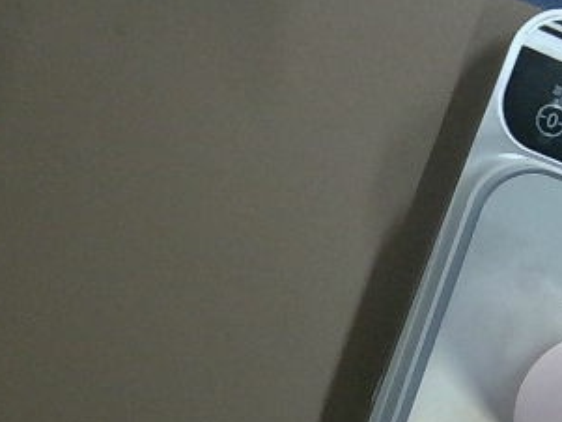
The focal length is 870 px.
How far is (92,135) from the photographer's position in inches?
12.44

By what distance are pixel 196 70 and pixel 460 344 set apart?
135 mm

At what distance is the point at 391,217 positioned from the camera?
0.324 metres

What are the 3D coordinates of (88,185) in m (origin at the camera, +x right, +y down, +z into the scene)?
(-0.068, -0.009, 0.318)

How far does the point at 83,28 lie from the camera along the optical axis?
0.312 m

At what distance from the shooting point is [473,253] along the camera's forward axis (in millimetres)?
298

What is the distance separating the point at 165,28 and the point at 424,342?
0.144 m

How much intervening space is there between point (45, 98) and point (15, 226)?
0.047 meters

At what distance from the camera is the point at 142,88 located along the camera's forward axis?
0.315m

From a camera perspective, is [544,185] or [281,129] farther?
[281,129]

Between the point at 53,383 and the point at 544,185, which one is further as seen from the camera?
the point at 53,383

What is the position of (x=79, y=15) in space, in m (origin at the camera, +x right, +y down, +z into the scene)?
(-0.070, -0.068, 0.312)

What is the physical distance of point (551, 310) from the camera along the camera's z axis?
30.2 centimetres

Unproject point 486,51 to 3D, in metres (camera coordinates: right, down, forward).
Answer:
(0.077, -0.060, 0.320)

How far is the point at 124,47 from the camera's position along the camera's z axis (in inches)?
12.34

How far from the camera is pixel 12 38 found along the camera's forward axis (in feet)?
1.021

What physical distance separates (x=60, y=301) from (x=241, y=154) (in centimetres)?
8.4

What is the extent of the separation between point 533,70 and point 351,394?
139 millimetres

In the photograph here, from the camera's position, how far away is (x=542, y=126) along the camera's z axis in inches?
12.11
